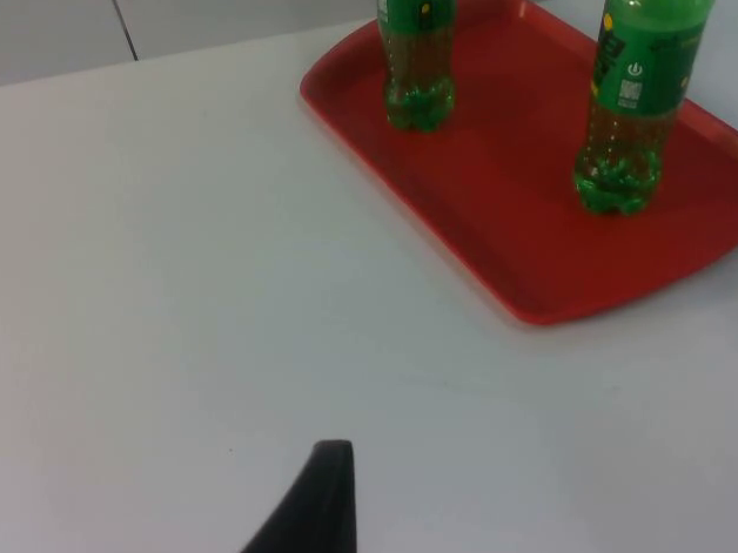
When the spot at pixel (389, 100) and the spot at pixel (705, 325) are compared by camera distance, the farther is the spot at pixel (389, 100).
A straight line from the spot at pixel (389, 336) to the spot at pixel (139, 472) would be 17.7 centimetres long.
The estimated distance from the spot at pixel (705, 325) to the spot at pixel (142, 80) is 53.7 centimetres.
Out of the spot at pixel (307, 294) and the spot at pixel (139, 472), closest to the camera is the spot at pixel (139, 472).
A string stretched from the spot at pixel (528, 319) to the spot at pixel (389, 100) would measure 23.8 centimetres.
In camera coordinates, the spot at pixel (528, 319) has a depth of 47.1 centimetres.
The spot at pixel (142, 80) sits 69.8 centimetres from the camera.
